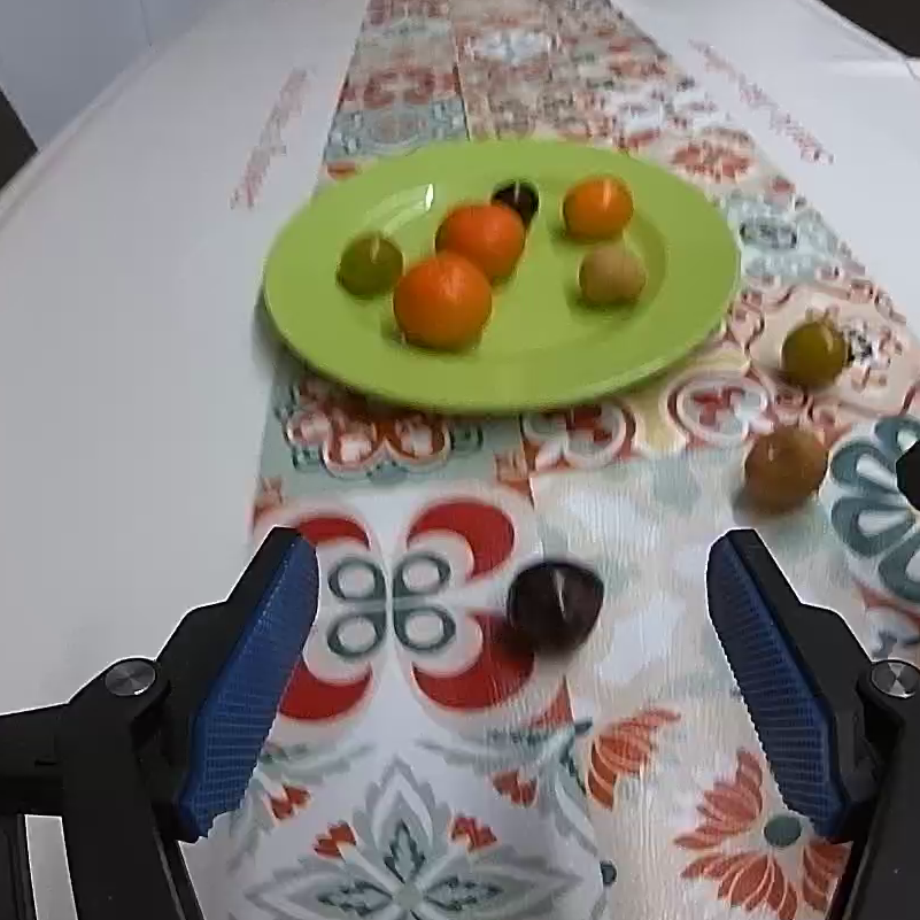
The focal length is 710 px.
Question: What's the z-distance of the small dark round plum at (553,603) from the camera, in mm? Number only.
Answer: 186

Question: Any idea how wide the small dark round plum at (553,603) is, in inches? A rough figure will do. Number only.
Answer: 1

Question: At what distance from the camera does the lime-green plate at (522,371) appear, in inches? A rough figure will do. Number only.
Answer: 11

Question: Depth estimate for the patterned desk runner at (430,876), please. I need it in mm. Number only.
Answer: 146

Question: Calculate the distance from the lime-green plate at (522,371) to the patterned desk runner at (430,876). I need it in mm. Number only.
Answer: 179

